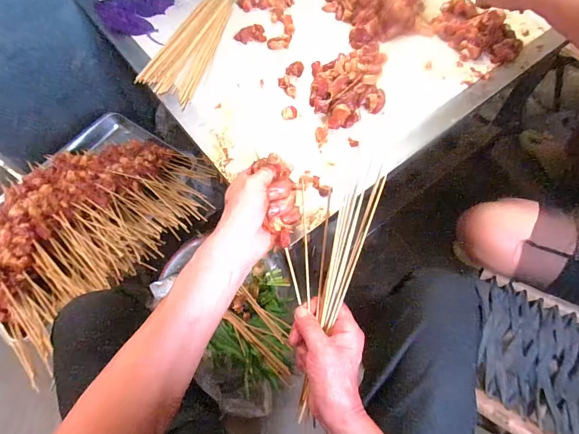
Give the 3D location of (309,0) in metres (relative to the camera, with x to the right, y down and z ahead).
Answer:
(0.041, -0.459, 0.656)

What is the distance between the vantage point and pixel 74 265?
23.11 inches

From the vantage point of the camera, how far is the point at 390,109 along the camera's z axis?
50.4 centimetres

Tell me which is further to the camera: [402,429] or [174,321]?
[402,429]

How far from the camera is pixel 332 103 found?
0.502m

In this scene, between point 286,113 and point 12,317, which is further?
point 12,317

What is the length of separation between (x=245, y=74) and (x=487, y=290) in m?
0.579

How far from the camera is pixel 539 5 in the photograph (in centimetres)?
47.6

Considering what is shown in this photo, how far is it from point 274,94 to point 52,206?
45.2 cm

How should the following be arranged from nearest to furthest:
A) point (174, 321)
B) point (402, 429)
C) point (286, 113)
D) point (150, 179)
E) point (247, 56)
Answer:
point (174, 321)
point (402, 429)
point (286, 113)
point (247, 56)
point (150, 179)

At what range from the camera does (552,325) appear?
56.3cm

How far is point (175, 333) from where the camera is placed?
0.314m

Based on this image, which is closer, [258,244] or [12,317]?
[258,244]

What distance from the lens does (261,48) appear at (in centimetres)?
59.3

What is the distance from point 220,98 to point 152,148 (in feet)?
0.919

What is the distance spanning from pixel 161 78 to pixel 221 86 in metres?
0.115

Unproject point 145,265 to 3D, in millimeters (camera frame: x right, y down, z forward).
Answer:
(-268, 88, 612)

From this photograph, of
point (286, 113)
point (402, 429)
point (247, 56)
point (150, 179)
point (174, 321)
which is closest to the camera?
point (174, 321)

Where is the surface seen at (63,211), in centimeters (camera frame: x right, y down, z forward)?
(-41.6, -1.3, 59.6)

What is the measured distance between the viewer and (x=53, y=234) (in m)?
0.586

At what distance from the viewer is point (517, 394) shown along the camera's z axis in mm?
520

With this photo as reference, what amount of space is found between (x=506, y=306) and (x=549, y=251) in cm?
13.1

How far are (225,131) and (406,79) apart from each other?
31.4 centimetres
